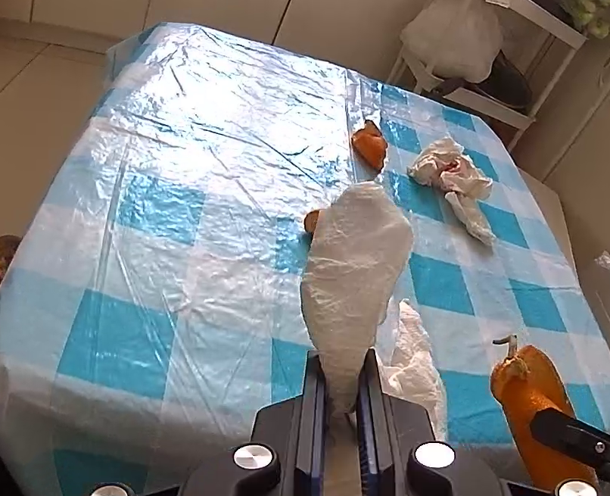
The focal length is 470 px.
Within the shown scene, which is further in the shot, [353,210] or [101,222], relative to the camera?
[101,222]

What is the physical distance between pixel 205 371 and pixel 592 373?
335mm

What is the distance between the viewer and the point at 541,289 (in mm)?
416

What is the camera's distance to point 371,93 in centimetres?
57.6

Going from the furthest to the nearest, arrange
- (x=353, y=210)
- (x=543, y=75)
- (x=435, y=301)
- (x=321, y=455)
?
(x=543, y=75)
(x=435, y=301)
(x=353, y=210)
(x=321, y=455)

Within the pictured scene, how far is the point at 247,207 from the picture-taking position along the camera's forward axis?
34.6 centimetres

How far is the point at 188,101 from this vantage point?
417 millimetres

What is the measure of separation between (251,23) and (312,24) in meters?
0.170

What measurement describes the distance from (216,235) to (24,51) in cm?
127.1

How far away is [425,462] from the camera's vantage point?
72mm

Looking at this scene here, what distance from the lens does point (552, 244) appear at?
19.12 inches

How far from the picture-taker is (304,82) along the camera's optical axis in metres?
0.535

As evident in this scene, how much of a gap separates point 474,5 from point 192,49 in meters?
0.735

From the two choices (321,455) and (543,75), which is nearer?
(321,455)

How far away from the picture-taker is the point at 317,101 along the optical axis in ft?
1.679

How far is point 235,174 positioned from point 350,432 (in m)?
0.287

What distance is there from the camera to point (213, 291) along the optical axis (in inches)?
11.01

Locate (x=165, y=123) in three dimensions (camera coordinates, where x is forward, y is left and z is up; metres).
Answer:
(0.382, 0.122, 0.107)

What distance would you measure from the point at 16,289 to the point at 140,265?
0.079m

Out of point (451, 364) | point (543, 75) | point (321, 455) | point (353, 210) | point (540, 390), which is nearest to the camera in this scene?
point (321, 455)

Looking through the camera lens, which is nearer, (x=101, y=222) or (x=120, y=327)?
(x=120, y=327)

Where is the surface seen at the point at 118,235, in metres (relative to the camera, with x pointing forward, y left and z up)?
(0.280, 0.119, 0.008)

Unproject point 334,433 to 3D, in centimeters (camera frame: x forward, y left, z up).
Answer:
(10.9, -0.7, -4.6)
